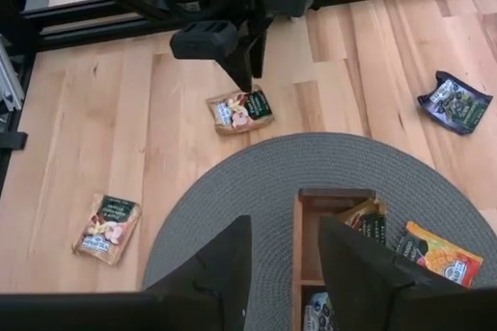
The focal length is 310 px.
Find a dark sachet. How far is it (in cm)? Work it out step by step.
Pixel: (455, 99)
Opposite edges: (430, 92), (481, 118)
Span in pixels = sqrt((481 - 430)^2 + (118 - 92)^2) = 57 px
Physical span: about 6.7 cm
Distance from the camera = focal length * physical span / span in pixels = 310 * 6.7 / 57 = 36.4 cm
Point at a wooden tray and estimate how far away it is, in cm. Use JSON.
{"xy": [299, 240], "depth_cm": 28.9}
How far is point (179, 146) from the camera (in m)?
0.400
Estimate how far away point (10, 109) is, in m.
0.454
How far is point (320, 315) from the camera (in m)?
0.269
